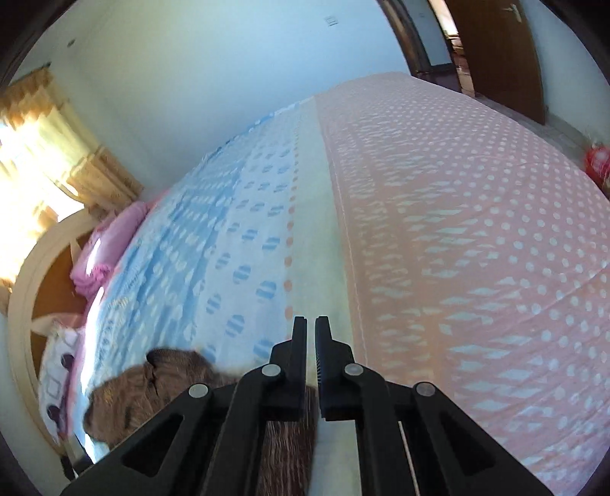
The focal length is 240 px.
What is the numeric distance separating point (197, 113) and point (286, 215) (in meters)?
1.989

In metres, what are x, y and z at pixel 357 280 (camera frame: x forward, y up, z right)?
(0.230, -0.018, 0.050)

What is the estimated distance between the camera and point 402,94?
1.600ft

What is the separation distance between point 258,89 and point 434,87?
62.37 inches

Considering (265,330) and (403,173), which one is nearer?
(265,330)

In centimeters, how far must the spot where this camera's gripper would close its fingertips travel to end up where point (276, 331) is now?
12.0

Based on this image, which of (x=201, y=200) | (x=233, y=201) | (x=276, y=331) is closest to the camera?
(x=276, y=331)

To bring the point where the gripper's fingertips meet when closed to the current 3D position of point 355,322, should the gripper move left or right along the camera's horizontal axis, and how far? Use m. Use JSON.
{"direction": "right", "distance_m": 0.042}

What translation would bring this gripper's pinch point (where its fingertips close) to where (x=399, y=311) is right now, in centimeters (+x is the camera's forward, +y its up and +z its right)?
(6.0, -0.6, 7.9)

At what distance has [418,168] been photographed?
282 millimetres

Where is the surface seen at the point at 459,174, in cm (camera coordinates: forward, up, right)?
(23.9, 11.3, 19.5)

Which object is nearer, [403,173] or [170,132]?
[403,173]

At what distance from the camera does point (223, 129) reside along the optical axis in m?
1.738

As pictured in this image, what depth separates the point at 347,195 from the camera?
0.315 metres

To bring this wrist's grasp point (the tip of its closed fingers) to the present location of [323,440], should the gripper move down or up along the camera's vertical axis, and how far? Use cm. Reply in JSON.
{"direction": "down", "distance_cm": 10.8}

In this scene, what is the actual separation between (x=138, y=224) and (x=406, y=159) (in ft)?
4.500

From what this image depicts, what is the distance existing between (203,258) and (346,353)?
0.376 m

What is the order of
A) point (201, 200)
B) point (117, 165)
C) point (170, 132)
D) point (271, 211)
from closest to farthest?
point (271, 211) → point (201, 200) → point (117, 165) → point (170, 132)

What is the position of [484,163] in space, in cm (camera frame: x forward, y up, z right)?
(22.7, 13.3, 23.9)

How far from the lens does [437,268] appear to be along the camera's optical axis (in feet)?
0.630

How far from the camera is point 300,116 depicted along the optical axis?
2.329ft

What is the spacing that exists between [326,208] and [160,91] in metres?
2.219

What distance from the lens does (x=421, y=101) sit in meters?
0.415

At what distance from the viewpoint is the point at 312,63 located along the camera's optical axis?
1.341 meters

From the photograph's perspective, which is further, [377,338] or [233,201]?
[233,201]

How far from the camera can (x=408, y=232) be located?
23.2 cm

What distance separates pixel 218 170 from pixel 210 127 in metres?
1.394
